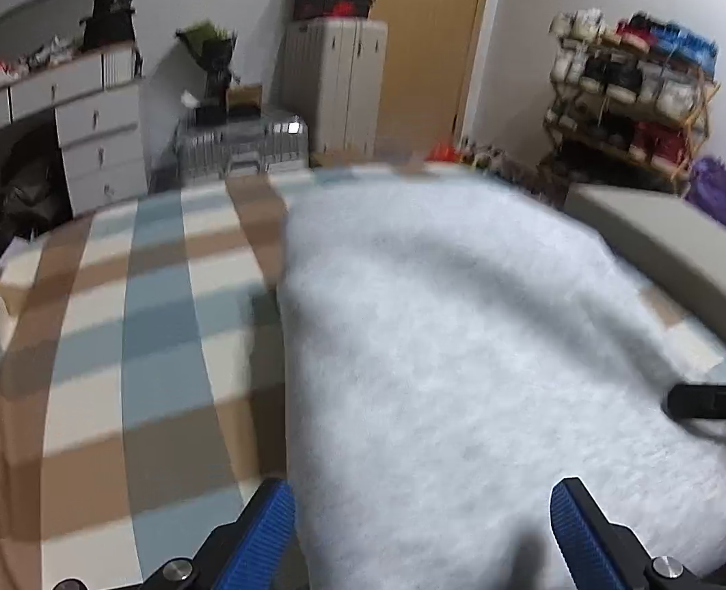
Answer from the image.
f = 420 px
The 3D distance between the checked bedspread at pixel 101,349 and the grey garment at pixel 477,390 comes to 27.7 cm.
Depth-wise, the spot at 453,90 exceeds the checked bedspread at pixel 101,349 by 198.7 cm.
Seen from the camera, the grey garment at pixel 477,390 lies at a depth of 14.8 cm.
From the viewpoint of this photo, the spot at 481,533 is 10.1 cm away.
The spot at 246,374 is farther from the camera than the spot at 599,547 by 19.9 cm.
